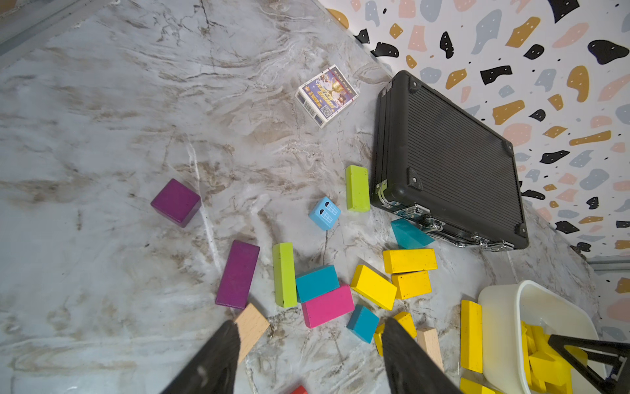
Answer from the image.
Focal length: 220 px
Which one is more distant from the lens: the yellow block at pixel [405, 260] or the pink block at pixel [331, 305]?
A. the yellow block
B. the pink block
A
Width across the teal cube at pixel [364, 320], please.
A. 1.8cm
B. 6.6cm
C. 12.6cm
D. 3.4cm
D
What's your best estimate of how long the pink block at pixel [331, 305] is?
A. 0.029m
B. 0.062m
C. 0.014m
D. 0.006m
B
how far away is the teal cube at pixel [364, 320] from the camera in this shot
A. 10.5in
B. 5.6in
A
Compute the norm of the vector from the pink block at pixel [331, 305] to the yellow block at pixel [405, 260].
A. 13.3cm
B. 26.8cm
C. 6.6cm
A
